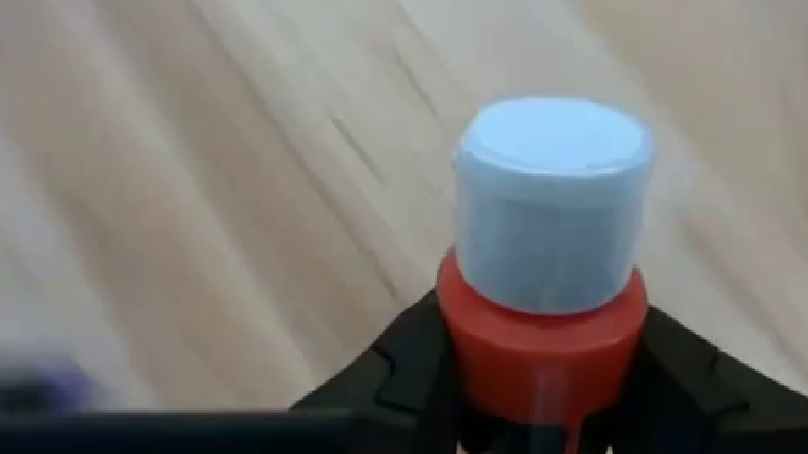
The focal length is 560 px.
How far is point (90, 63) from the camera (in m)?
0.181
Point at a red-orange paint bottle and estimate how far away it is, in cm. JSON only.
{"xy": [539, 283], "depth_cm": 7.4}
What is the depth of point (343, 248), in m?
0.166
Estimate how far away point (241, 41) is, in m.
0.177
